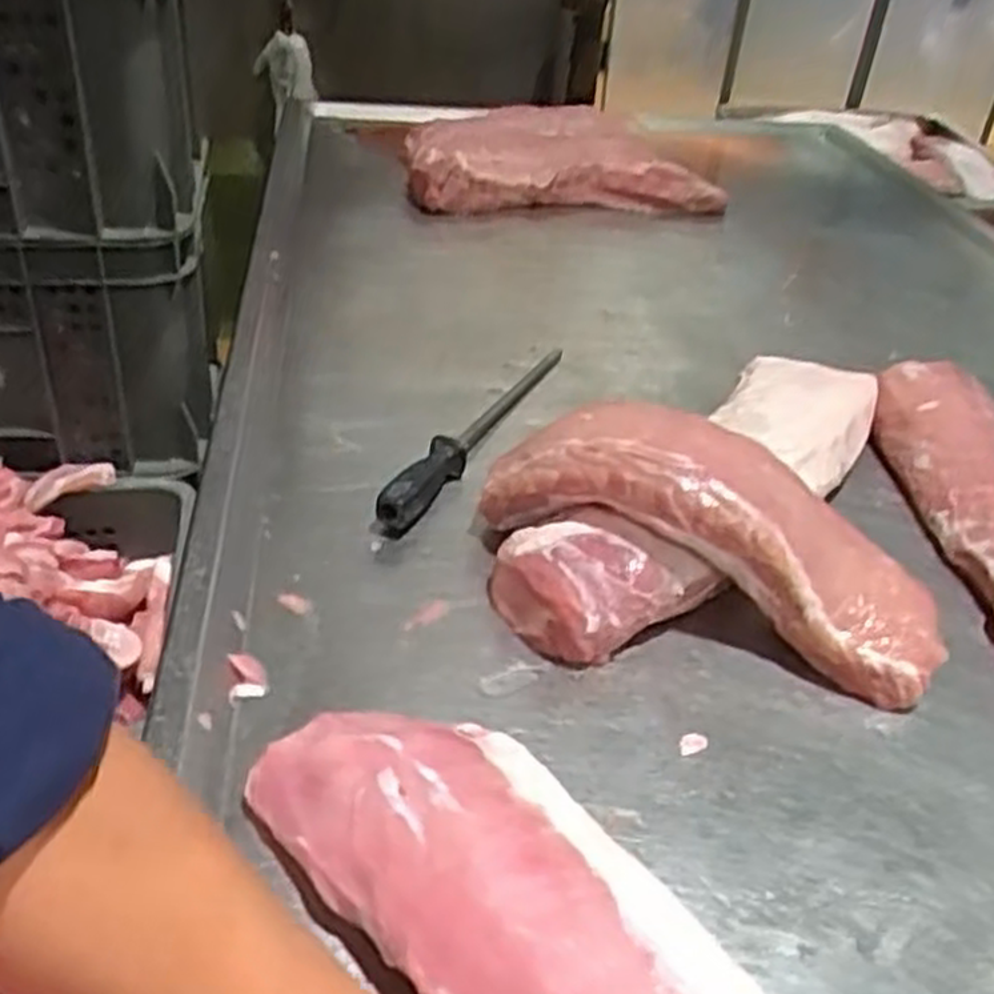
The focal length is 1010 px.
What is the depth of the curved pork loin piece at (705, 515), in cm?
80.3
